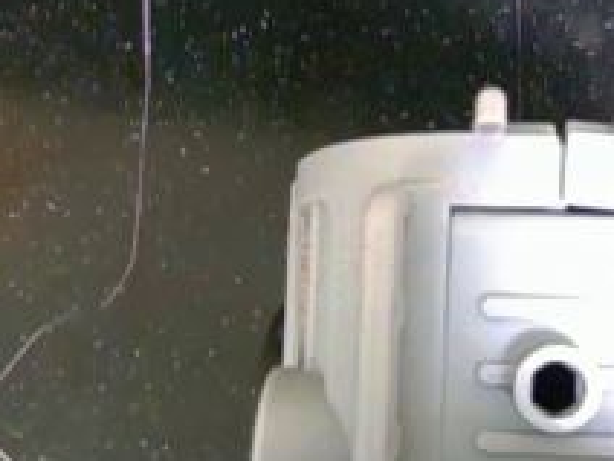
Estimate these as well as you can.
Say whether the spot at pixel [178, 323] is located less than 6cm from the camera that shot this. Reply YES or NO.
NO

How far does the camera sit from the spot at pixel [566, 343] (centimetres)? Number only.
7.4

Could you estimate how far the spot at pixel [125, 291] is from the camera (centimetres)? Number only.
14.9

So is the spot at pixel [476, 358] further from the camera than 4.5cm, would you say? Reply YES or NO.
YES

